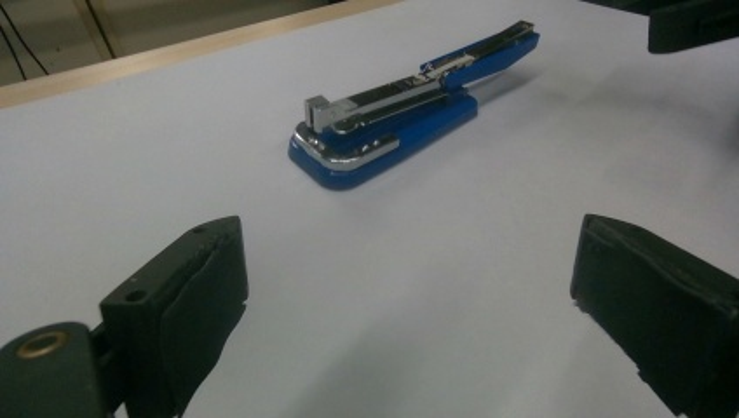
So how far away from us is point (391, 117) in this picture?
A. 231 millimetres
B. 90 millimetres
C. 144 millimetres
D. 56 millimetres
A

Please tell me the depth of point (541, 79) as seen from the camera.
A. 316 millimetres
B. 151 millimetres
A

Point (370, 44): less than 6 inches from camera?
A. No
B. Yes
A

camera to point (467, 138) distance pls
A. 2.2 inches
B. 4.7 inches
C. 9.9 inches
C

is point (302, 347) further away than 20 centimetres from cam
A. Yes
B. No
B

